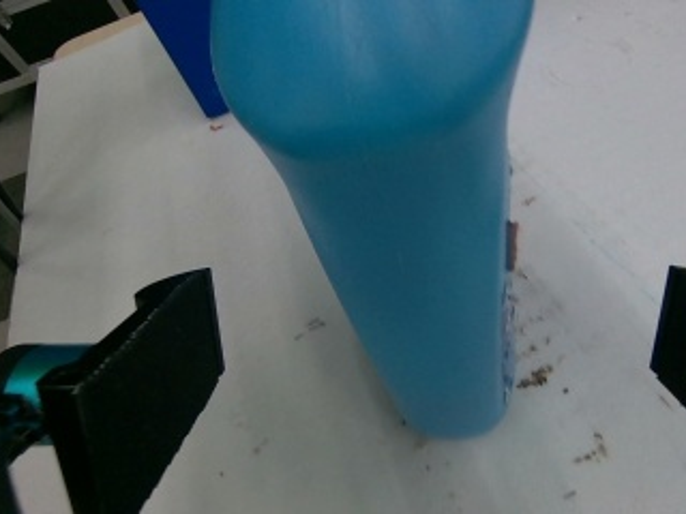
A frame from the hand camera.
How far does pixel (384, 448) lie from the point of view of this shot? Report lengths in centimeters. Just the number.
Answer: 18.5
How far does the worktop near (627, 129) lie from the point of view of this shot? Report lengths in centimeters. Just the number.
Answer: 24.4
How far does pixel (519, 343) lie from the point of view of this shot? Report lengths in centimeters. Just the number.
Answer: 19.4
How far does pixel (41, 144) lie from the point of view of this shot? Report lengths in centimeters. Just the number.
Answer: 39.2
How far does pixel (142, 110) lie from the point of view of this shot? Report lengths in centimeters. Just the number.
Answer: 38.4
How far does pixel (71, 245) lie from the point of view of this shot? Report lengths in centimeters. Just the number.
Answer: 30.8
